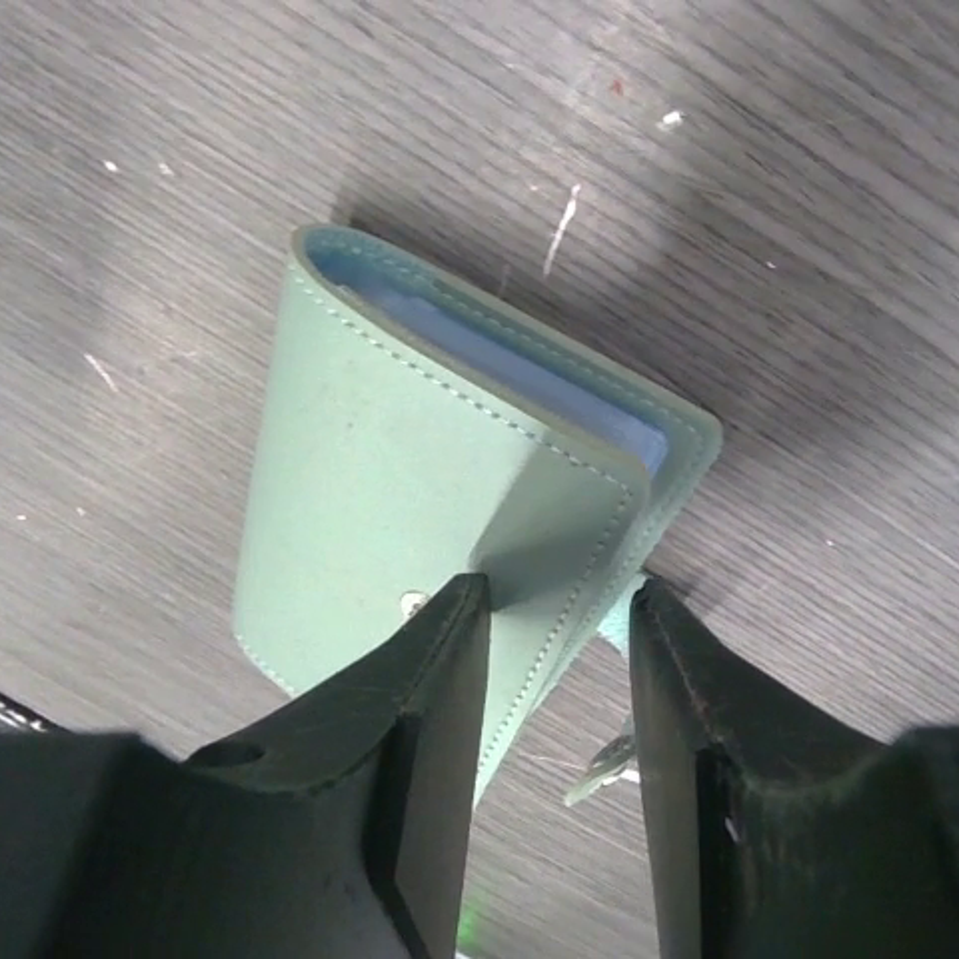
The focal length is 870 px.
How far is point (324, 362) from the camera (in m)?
0.139
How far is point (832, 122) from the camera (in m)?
0.119
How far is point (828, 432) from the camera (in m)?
0.148
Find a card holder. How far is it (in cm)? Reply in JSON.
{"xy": [472, 450], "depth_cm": 13.5}
